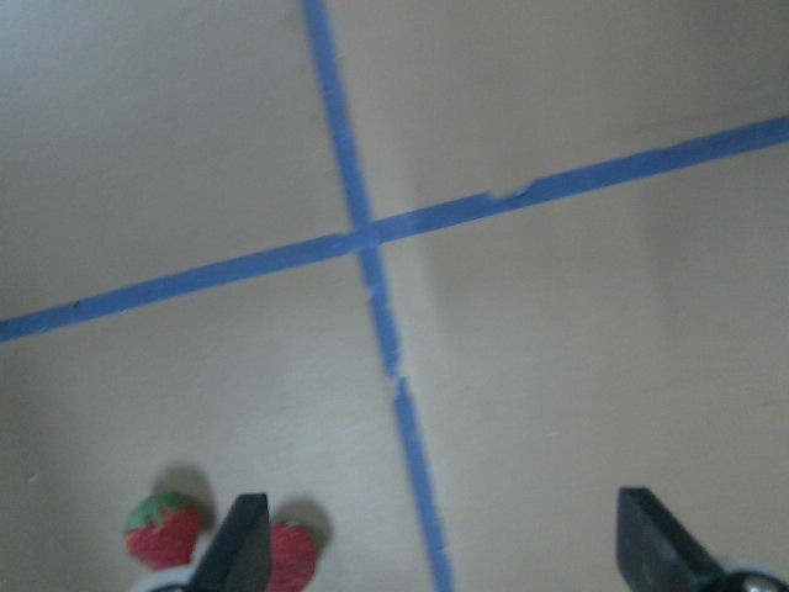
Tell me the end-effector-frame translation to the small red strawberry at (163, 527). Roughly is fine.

0.12 m left; 0.05 m down; 0.09 m forward.

